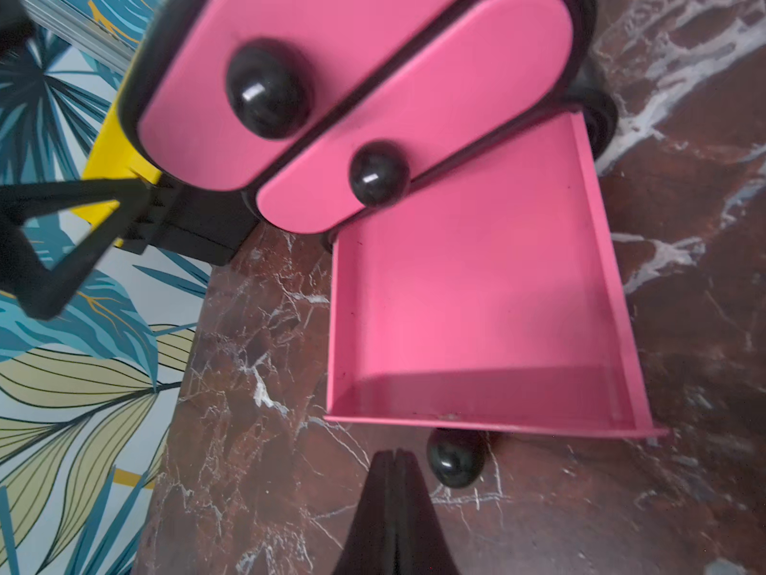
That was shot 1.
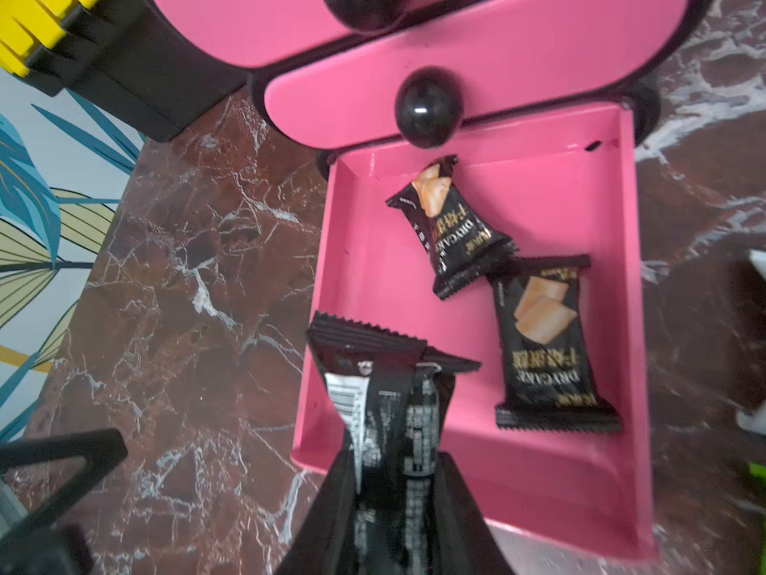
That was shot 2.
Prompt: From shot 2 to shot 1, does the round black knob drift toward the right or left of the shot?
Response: Left.

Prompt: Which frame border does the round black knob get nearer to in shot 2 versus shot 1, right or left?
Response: Right.

